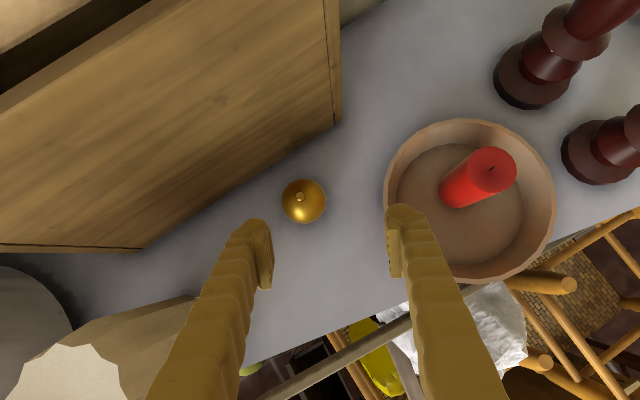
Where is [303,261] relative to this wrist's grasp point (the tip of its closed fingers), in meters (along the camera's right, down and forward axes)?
(-0.025, 0.042, 0.144)

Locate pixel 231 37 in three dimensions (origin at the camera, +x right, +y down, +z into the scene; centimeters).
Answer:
(-5.1, -9.4, 18.8)

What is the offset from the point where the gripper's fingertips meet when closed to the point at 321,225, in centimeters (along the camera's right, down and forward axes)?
(-0.4, 0.1, 15.0)

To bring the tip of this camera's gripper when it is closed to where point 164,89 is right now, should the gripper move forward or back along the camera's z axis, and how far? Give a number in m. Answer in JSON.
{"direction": "back", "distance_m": 0.039}

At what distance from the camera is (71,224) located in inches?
10.20

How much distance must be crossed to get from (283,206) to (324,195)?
0.150 feet

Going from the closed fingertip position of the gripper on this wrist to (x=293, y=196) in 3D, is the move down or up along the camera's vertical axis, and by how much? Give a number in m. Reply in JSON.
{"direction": "up", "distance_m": 0.032}

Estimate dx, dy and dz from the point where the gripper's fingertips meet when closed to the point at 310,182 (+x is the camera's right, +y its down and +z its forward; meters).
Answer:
(-0.016, -0.047, 0.118)

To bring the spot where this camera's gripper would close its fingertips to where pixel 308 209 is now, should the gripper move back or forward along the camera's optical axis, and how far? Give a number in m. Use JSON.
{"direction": "forward", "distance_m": 0.108}

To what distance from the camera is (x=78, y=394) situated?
20.0 centimetres

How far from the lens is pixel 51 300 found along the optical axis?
0.36m

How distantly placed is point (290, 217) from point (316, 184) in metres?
0.04

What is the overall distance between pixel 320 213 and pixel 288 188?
0.04 meters

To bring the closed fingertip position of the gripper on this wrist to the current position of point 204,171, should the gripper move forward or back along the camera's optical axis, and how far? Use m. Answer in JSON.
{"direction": "forward", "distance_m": 0.079}

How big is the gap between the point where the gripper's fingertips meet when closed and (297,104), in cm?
13.9

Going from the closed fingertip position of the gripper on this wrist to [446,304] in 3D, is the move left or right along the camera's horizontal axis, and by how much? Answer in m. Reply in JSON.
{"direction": "right", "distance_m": 0.038}

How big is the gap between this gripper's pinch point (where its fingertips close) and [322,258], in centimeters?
14.8

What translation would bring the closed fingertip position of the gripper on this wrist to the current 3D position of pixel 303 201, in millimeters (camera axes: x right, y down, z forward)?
(-23, -27, 105)

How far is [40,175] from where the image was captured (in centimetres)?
19.5

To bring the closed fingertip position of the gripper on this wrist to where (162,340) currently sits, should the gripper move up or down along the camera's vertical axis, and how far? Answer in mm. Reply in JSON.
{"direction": "down", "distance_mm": 72}
